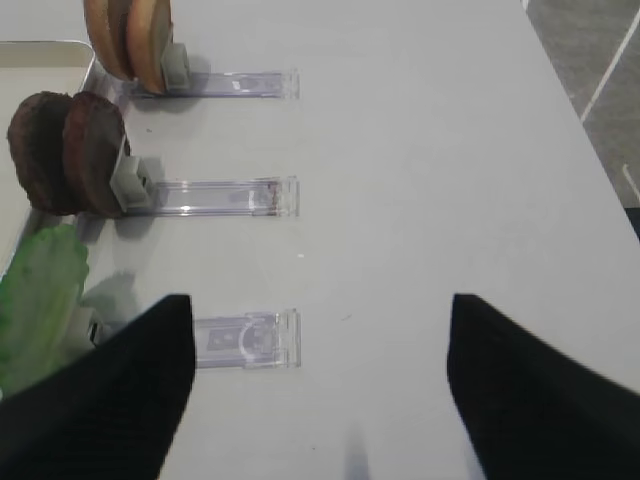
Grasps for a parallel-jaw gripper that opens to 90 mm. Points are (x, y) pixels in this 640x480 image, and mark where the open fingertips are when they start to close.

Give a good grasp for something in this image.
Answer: [[2, 177], [129, 126]]

